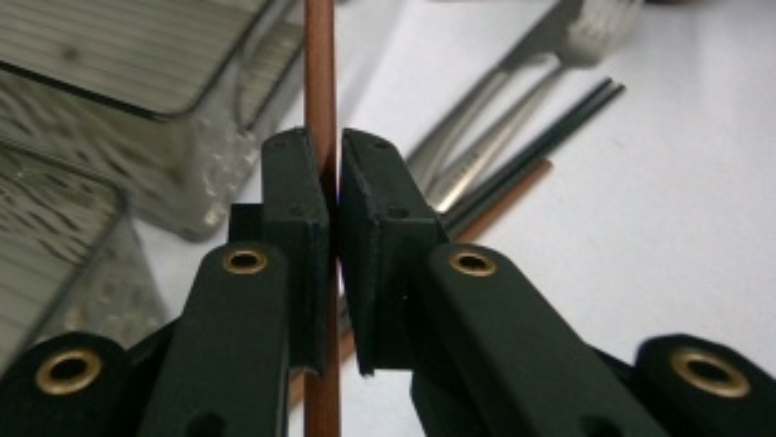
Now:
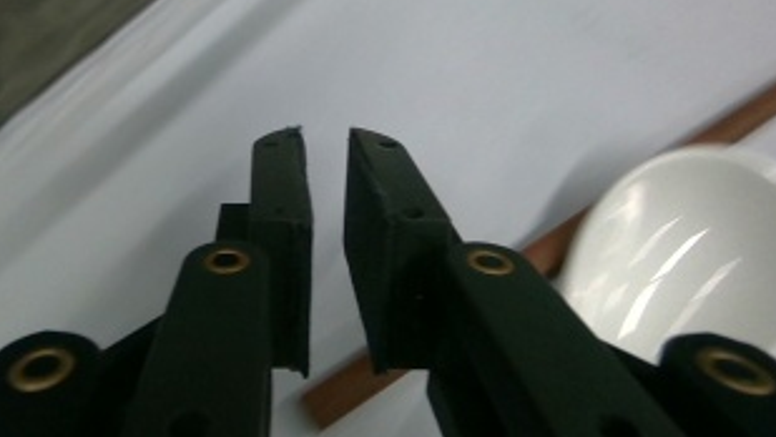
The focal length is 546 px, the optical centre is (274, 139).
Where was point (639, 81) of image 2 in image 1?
out of view
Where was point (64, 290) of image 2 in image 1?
out of view
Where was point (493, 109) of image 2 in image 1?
out of view
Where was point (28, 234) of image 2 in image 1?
out of view
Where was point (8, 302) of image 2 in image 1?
out of view
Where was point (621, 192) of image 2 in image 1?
out of view
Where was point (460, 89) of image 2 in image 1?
out of view
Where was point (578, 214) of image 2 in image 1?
out of view
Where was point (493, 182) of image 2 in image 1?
out of view
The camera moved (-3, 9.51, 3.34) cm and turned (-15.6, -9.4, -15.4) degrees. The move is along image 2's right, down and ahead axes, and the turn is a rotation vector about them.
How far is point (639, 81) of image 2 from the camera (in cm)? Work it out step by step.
In image 1: out of view, so can't triangulate
Estimated depth ~ 14.7 cm
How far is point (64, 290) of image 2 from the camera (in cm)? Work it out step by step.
In image 1: out of view, so can't triangulate
Estimated depth ~ 12.5 cm
